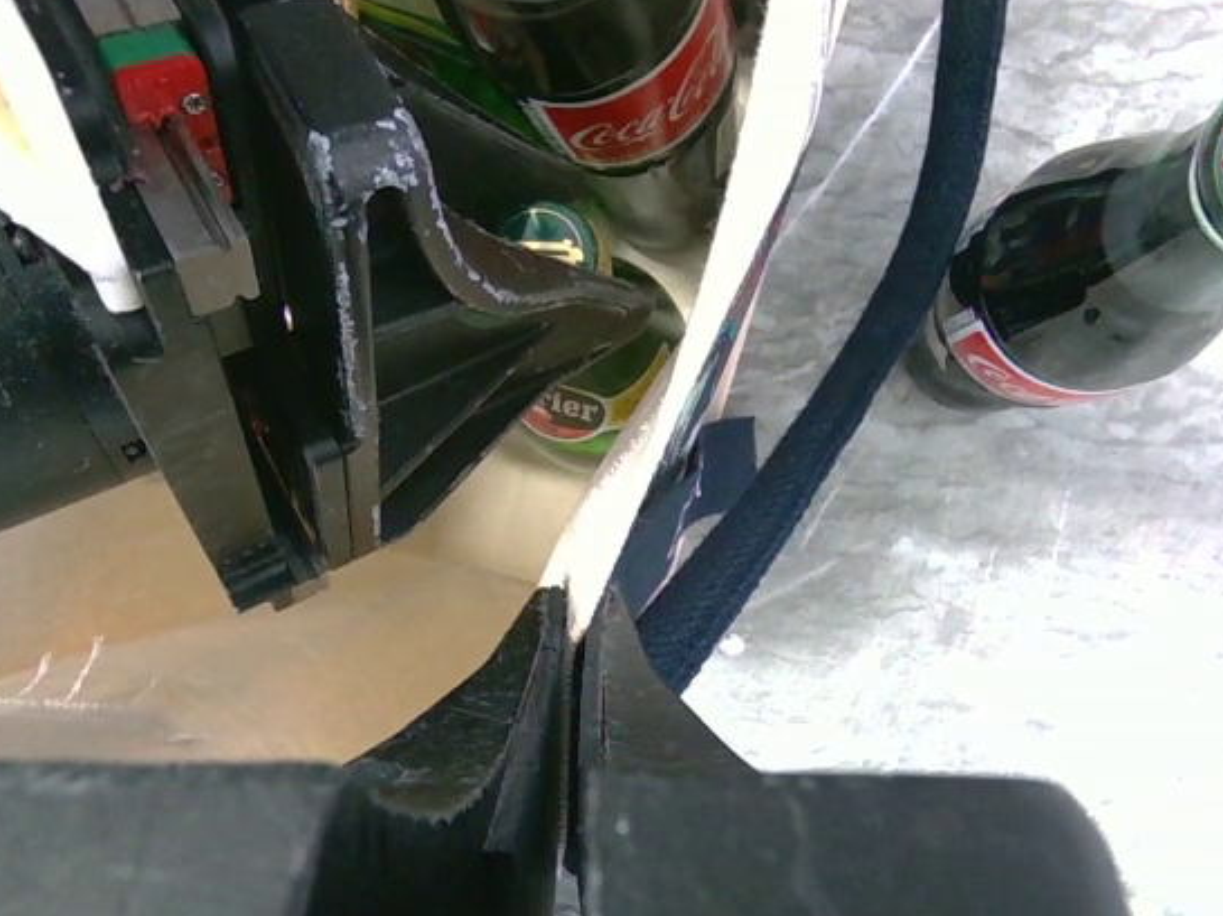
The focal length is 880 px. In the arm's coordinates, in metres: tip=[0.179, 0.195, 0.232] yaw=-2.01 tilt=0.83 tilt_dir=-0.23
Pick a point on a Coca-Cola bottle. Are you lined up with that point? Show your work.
Coca-Cola bottle: at (1134, 245)
Spot straight below the gripper: (724, 510)
Gap right in the picture ≈ 0.092 m
Gap up in the picture ≈ 0.062 m
Picture right, in the arm's axes = (cos(yaw), sin(yaw)) = (cos(-2.01), sin(-2.01)) = (-0.425, -0.905)
Picture up, in the arm's axes = (-sin(yaw), cos(yaw)) = (0.905, -0.425)
Move = gap right * picture right + gap up * picture up = 0.092 * (-0.425, -0.905) + 0.062 * (0.905, -0.425) = (0.017, -0.110) m
Target = tip + move = (0.179, 0.195) + (0.017, -0.110) = (0.196, 0.085) m
Distance to move = sqrt(0.017^2 + (-0.110)^2) = 0.111 m
Lined up (within 0.02 m)? 0.111 >= 0.02, so no
